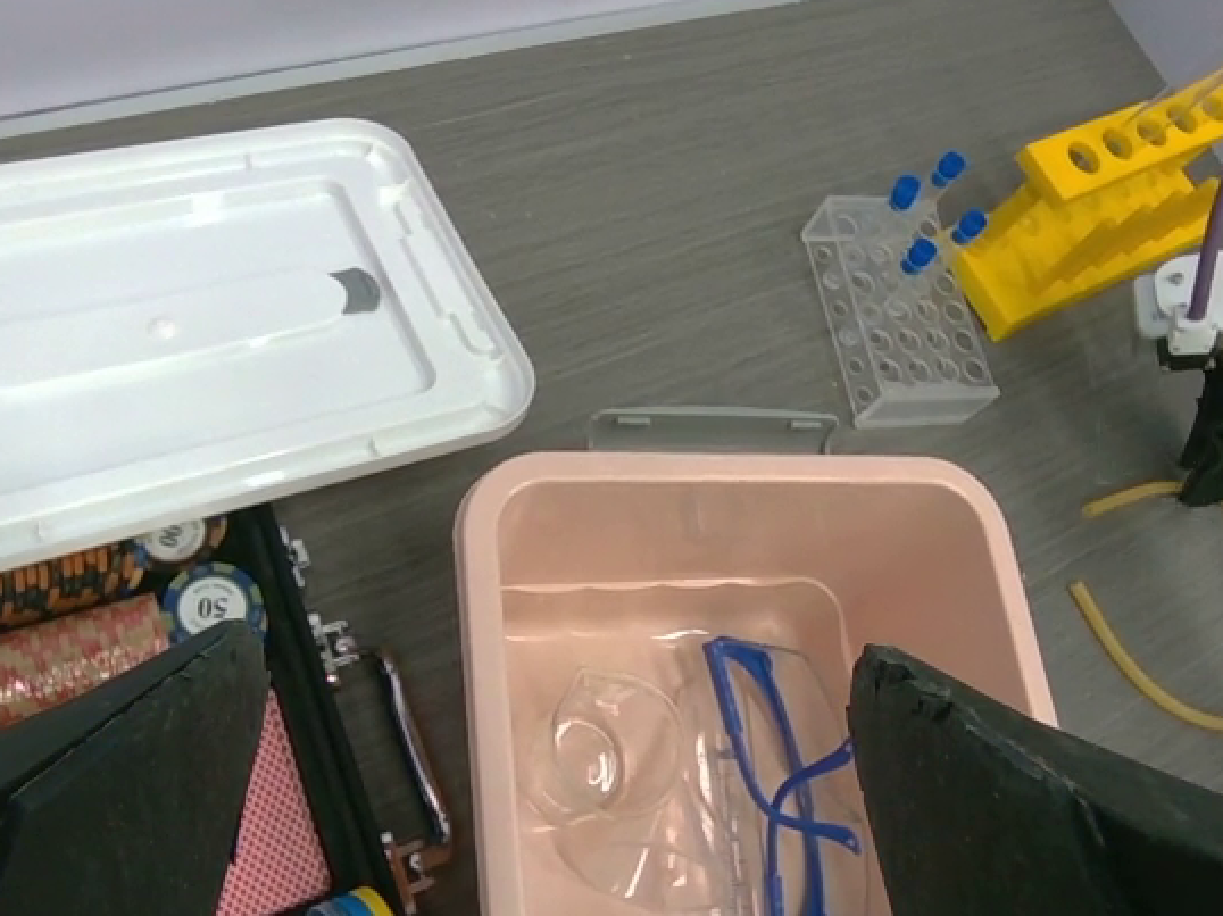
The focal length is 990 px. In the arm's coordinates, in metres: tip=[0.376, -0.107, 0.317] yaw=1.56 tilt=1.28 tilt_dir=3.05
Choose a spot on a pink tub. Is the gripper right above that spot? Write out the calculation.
Pink tub: pixel (819, 555)
Going straight down, the gripper lands at: (397, 835)
Error right in the image ≈ 0.177 m
Error up in the image ≈ 0.121 m
Image right, in the arm's axes = (cos(yaw), sin(yaw)) = (cos(1.56), sin(1.56)) = (0.011, 1.000)
Image up, in the arm's axes = (-sin(yaw), cos(yaw)) = (-1.000, 0.011)
Move = error right * image right + error up * image up = 0.177 * (0.011, 1.000) + 0.121 * (-1.000, 0.011) = (-0.119, 0.178) m
Goal = tip + move = (0.376, -0.107) + (-0.119, 0.178) = (0.257, 0.071) m
Length of the move = sqrt((-0.119)^2 + 0.178^2) = 0.214 m
Lined up (within 0.02 m)? 0.214 >= 0.02, so no
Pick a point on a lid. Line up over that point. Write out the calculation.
Lid: pixel (110, 342)
Going straight down, the gripper lands at: (397, 835)
Error right in the image ≈ -0.141 m
Error up in the image ≈ 0.209 m
Image right, in the arm's axes = (cos(yaw), sin(yaw)) = (cos(1.56), sin(1.56)) = (0.011, 1.000)
Image up, in the arm's axes = (-sin(yaw), cos(yaw)) = (-1.000, 0.011)
Move = error right * image right + error up * image up = -0.141 * (0.011, 1.000) + 0.209 * (-1.000, 0.011) = (-0.211, -0.139) m
Goal = tip + move = (0.376, -0.107) + (-0.211, -0.139) = (0.165, -0.246) m
Length of the move = sqrt((-0.211)^2 + (-0.139)^2) = 0.253 m
Lined up before moving (within 0.02 m)? 0.253 >= 0.02, so no
